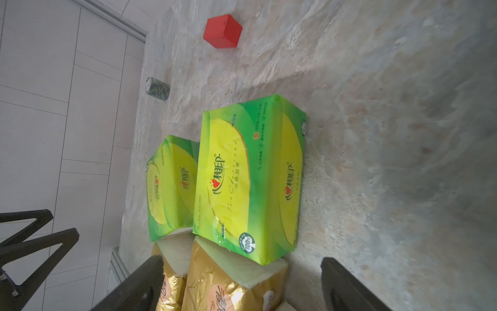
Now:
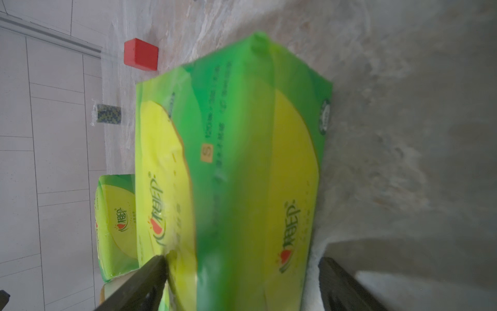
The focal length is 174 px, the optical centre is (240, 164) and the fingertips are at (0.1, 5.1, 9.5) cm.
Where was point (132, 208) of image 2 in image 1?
[192, 171]
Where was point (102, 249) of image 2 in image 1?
[168, 202]
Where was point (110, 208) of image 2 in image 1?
[176, 165]
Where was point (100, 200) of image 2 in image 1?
[167, 156]
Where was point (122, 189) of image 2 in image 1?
[186, 152]
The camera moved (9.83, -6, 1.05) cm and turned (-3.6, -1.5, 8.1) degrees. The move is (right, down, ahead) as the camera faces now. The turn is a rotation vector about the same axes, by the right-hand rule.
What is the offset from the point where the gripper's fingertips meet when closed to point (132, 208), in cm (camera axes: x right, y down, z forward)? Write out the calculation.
In image 1: (192, 171)
Lens distortion: small
Corrected for the turn = (192, 171) rotated by (3.6, 1.5, -8.1) degrees = (198, 166)
Parallax in x = 198 − 132 = 66 px
Pixels from centre = 198 − 240 = -42 px
Depth = (focal length × move right − pixels from centre × move ahead) / parallax = (174 × 9.83 − (-42) × 1.05) / 66 = (1710.42 − (-44.1)) / 66 = 1754.52 / 66 = 26.6 cm
Right of the camera ≈ -16.6 cm
Down from the camera ≈ 6.2 cm
From the fingertips = (right, down, depth) − fingertips = (-16.6, 6.2, 26.6) − (0.1, 5.1, 9.5) = (-16.7, 1.1, 17.1) cm
Is that point where the fingertips would close? no
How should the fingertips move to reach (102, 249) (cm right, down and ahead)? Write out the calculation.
In image 1: (168, 202)
Lens distortion: small
Corrected for the turn = (168, 202) rotated by (3.6, 1.5, -8.1) degrees = (179, 200)
Parallax in x = 179 − 102 = 77 px
Pixels from centre = 179 − 240 = -61 px
Depth = (focal length × move right − pixels from centre × move ahead) / parallax = (174 × 9.83 − (-61) × 1.05) / 77 = (1710.42 − (-64.05)) / 77 = 1774.47 / 77 = 23.0 cm
Right of the camera ≈ -18.2 cm
Down from the camera ≈ 10.5 cm
From the fingertips = (right, down, depth) − fingertips = (-18.2, 10.5, 23.0) − (0.1, 5.1, 9.5) = (-18.3, 5.4, 13.5) cm
Is that point where the fingertips would close? no
